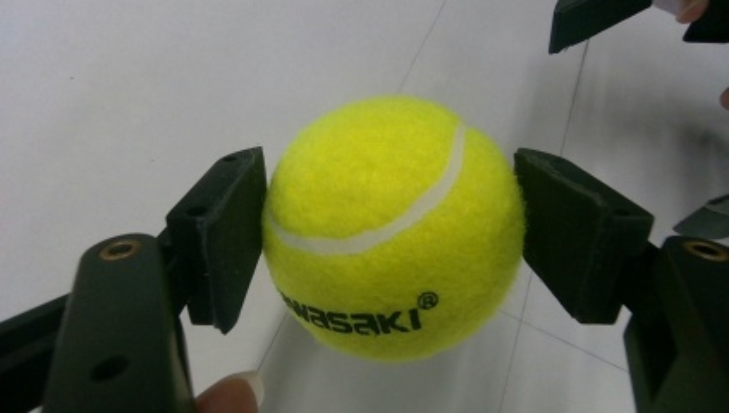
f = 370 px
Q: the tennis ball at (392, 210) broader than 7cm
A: No.
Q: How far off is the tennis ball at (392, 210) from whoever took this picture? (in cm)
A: 6.4
